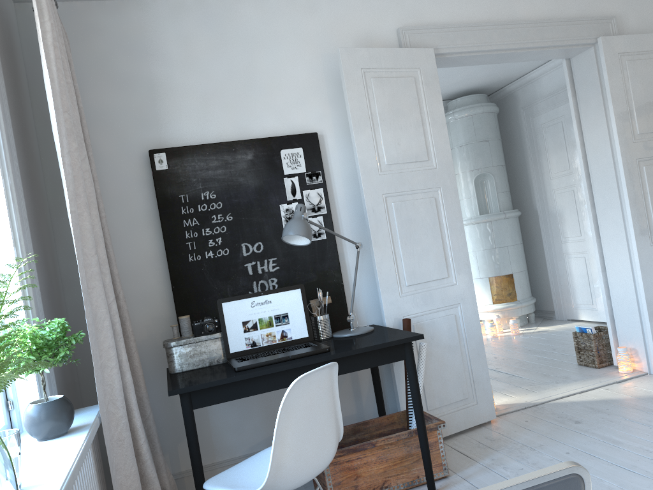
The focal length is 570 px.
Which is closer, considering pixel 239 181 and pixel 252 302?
pixel 252 302

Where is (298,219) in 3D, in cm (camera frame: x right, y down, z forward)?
(-14, -17, 276)

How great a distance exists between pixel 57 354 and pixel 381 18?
8.81 feet

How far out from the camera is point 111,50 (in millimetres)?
3040

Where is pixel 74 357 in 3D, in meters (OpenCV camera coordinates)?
(-1.30, 0.53, 2.92)

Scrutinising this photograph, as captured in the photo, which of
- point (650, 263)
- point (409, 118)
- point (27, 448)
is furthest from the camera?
point (650, 263)

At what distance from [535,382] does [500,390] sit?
0.28m

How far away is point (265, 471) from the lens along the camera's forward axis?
216cm

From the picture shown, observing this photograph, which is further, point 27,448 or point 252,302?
point 252,302

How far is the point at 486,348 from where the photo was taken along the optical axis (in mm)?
5666

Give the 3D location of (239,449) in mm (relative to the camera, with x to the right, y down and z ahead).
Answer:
(-482, 1075, 3132)

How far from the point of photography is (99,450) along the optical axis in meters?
2.27

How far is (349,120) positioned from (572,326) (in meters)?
4.07

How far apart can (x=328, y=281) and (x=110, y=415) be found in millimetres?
1434

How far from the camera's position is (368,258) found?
11.1 ft

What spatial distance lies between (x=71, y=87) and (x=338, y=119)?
154 cm

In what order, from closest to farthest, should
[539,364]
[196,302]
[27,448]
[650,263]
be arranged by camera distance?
[27,448], [196,302], [650,263], [539,364]

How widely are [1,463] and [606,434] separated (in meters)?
2.89

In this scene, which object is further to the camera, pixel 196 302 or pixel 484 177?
pixel 484 177

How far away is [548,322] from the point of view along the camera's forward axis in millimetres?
6500

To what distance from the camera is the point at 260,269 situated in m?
3.15

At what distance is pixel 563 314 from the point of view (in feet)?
21.1

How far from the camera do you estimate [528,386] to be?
4120 millimetres
